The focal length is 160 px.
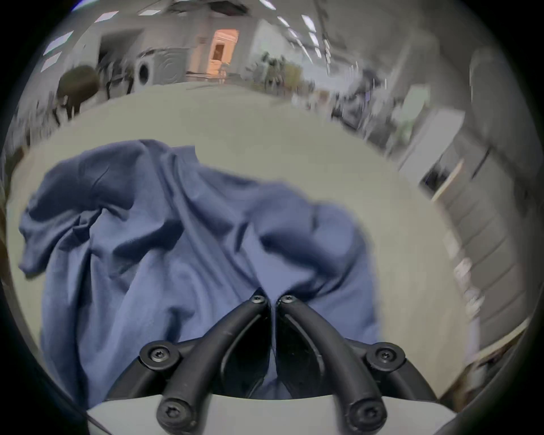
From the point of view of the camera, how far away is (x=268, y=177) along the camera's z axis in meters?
0.26

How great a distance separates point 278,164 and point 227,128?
0.474 ft

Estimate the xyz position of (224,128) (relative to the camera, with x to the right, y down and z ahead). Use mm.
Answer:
(-101, -190, 301)

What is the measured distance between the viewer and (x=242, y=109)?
44.9 centimetres

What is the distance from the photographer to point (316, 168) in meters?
0.36

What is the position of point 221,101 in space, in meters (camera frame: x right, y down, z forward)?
(-0.170, -0.390, 0.432)

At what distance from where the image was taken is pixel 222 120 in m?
0.33

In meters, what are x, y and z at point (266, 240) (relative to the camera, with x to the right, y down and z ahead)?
(-0.005, 0.018, 0.133)

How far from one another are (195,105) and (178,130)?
176 mm

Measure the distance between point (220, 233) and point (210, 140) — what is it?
20.6 centimetres

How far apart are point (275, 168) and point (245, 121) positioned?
21.2 centimetres

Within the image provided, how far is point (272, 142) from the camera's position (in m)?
0.35

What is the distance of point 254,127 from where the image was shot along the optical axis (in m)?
0.38

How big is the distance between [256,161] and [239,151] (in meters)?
0.04

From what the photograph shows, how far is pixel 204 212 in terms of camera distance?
0.13m

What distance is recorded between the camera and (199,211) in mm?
128

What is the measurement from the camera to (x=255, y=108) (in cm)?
51.5

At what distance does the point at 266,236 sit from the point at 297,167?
23.0cm
